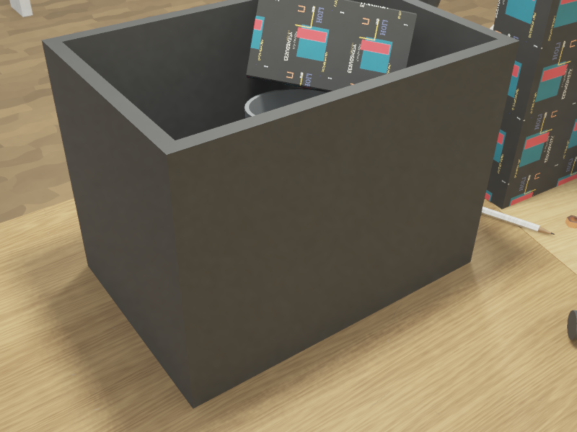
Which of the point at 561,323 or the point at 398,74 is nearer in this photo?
the point at 398,74

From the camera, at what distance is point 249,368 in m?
0.530

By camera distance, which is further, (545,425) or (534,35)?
(534,35)

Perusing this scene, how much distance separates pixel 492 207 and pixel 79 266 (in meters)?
0.424

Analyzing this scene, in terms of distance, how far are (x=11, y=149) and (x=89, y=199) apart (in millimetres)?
1718

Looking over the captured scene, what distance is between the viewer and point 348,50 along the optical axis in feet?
1.782

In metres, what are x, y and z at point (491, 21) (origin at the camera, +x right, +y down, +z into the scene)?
(0.902, -0.867, 3.069)

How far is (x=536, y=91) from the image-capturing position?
64.9cm

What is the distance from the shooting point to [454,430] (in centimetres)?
50.1

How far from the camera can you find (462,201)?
0.593 meters

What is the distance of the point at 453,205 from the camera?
1.929ft

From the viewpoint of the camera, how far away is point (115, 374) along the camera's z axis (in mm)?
539

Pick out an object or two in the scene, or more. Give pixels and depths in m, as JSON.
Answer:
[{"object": "box", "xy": [327, 42], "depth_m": 0.541}]

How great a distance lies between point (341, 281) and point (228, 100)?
20.4 centimetres

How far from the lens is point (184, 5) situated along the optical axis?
10.427 feet

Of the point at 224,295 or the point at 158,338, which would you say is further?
the point at 158,338

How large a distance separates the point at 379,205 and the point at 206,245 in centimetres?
15.2

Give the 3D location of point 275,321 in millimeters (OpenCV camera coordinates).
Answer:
(-10, 80, 520)
